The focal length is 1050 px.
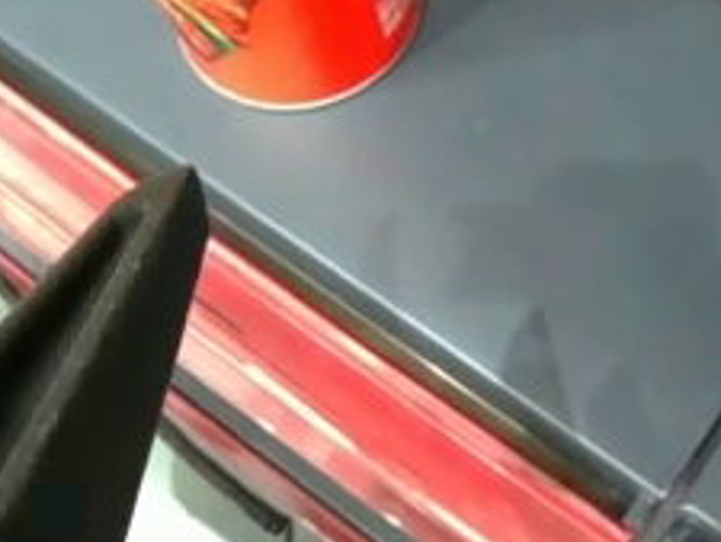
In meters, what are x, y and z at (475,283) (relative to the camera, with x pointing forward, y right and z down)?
(0.263, 0.030, 0.003)

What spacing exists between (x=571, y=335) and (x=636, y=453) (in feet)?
0.107

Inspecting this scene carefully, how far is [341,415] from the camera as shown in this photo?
29.1 centimetres

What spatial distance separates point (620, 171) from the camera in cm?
26.8

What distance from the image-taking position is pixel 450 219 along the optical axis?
272mm

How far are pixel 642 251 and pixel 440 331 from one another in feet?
0.178

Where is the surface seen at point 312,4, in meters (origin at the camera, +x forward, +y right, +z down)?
(0.249, -0.010, -0.062)

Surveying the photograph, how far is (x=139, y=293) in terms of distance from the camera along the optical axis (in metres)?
0.109

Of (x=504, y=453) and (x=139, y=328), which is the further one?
(x=504, y=453)

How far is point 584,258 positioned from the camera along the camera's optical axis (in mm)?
260

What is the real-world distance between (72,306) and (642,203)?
0.188 m

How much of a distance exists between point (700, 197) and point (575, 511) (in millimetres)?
85

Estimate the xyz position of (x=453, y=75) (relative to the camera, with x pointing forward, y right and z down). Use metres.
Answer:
(0.288, 0.026, -0.054)

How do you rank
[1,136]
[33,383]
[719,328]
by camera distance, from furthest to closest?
[1,136] → [719,328] → [33,383]

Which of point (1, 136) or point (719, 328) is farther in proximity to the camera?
point (1, 136)

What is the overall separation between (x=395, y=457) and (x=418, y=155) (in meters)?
0.080

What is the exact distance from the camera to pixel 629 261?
0.258 meters

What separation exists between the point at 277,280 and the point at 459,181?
53 mm

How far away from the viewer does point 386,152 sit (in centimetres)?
28.3

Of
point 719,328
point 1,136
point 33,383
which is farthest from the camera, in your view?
point 1,136

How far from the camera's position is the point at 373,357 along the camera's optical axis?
26.5 centimetres

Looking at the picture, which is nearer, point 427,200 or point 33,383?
point 33,383

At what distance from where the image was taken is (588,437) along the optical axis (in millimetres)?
242
